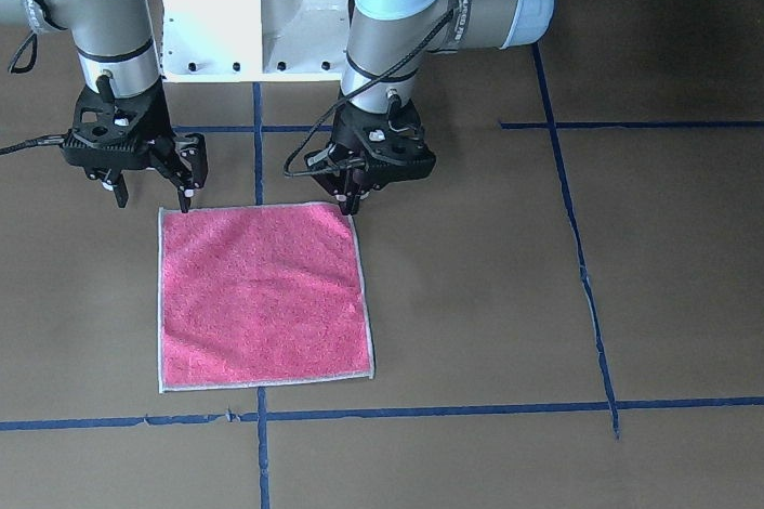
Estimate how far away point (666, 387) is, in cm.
87.4
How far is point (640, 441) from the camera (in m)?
0.84
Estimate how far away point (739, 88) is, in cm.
106.5
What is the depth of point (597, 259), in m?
0.93
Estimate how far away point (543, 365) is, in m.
0.88
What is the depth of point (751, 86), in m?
1.07
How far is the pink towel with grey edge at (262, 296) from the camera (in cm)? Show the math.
Opposite edges: (157, 300), (367, 293)
Physical size ≈ 25.0 cm
Size in pixels = √((367 − 157)² + (300 − 293)²) = 210 px
Focal length ≈ 750 px
Depth = focal length × physical size ÷ size in pixels = 750 × 25.0 ÷ 210 = 89.3 cm
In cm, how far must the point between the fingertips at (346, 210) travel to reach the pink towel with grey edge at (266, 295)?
15.5
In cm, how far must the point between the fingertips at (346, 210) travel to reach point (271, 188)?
10.3
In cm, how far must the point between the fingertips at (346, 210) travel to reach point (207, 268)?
19.1
